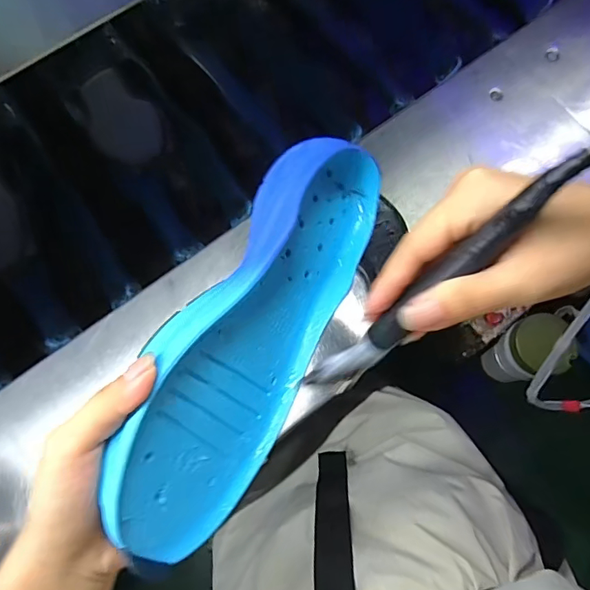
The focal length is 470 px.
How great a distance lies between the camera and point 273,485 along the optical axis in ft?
2.054

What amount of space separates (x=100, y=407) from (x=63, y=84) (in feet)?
2.232

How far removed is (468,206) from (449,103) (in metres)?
0.502

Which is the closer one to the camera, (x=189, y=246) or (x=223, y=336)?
(x=223, y=336)

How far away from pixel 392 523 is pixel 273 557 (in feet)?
0.466

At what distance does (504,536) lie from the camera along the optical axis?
1.211ft

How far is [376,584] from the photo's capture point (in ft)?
1.147

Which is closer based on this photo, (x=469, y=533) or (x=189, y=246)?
(x=469, y=533)

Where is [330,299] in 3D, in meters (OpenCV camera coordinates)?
(0.025, 0.003, 0.329)

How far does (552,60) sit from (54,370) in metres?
0.769

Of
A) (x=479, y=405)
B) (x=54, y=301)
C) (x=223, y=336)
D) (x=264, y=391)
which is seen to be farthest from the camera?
(x=479, y=405)

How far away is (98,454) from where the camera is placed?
0.723ft

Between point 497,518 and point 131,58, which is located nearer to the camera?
point 497,518

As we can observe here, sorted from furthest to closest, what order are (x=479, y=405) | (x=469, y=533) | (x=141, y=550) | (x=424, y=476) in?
(x=479, y=405)
(x=424, y=476)
(x=469, y=533)
(x=141, y=550)

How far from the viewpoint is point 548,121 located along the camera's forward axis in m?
0.619

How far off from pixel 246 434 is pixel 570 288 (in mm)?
197

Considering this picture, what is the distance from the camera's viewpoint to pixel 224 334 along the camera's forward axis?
274 millimetres

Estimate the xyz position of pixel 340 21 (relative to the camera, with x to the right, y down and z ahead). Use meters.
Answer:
(0.070, -0.417, 0.714)

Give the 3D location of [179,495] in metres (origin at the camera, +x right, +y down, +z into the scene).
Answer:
(-0.061, 0.106, 0.249)

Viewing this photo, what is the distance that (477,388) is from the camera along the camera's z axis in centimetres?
119.9

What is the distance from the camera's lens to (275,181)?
300 mm

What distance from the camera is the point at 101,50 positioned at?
0.745 metres
